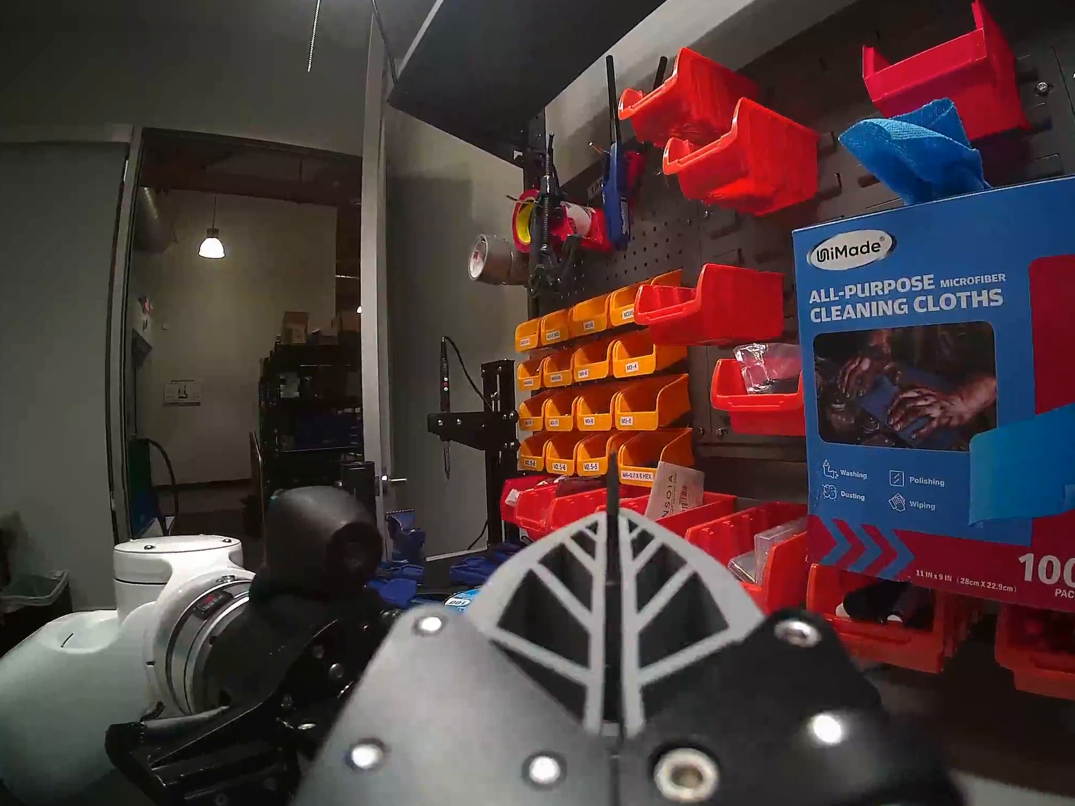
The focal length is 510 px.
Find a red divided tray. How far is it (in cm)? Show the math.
Position in the image: (735, 305)
Edges: (634, 305), (783, 303)
Apparent span = sqrt((783 - 634)^2 + (305 - 303)^2) = 149 px
Real span ≈ 17.4 cm
Depth = focal length * real span / apparent span = 510 * 17.4 / 149 = 59.6 cm
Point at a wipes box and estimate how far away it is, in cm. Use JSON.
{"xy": [951, 319], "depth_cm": 27.8}
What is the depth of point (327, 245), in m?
4.632
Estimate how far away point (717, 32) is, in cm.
81.4
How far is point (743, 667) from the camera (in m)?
0.065
